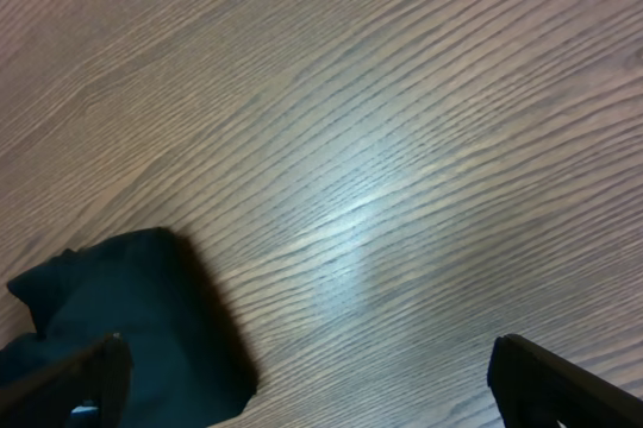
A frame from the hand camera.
The along-axis distance from the fingertips to the dark fabric at <118, 287> works out to 8 in.
Laterally, the dark fabric at <118, 287> lies away from the gripper tips by 7 in to the left.
